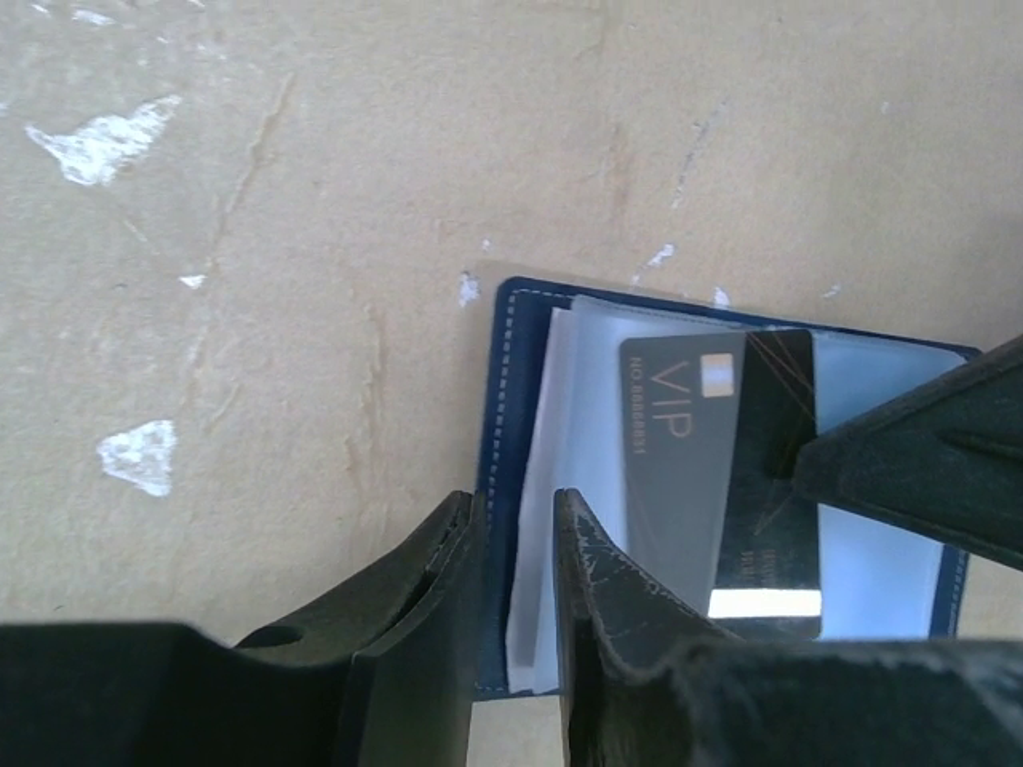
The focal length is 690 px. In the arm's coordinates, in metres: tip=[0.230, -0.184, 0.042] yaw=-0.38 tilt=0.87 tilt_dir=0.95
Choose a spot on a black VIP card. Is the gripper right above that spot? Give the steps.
Black VIP card: at (720, 390)
Where the gripper would land: (493, 489)
Error right in the picture ≈ 0.058 m
Error up in the picture ≈ 0.025 m
Picture right, in the arm's axes = (cos(yaw), sin(yaw)) = (cos(-0.38), sin(-0.38)) = (0.929, -0.371)
Picture up, in the arm's axes = (-sin(yaw), cos(yaw)) = (0.371, 0.929)
Move = error right × picture right + error up × picture up = 0.058 × (0.929, -0.371) + 0.025 × (0.371, 0.929) = (0.063, 0.002) m
Target = tip + move = (0.230, -0.184) + (0.063, 0.002) = (0.293, -0.182) m
Distance to move = √(0.063² + 0.002²) = 0.063 m
Lined up (within 0.02 m)? 0.063 ≥ 0.02, so no
